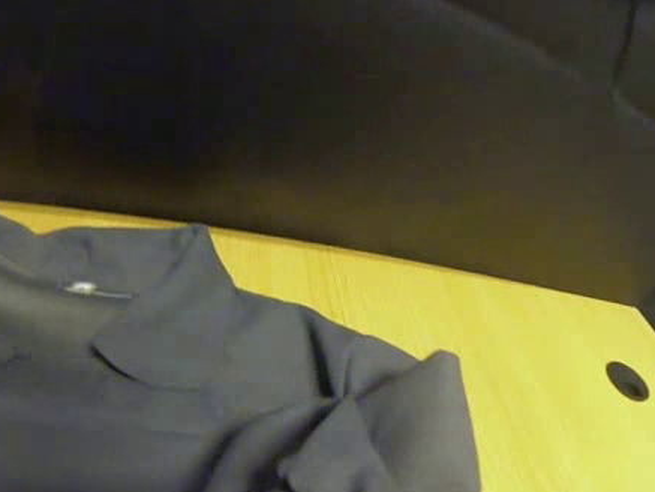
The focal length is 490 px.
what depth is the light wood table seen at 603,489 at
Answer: About 0.224 meters.
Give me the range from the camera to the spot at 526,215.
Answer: The camera is 0.320 meters from the spot at 526,215.
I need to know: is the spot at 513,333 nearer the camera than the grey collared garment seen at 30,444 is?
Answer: No
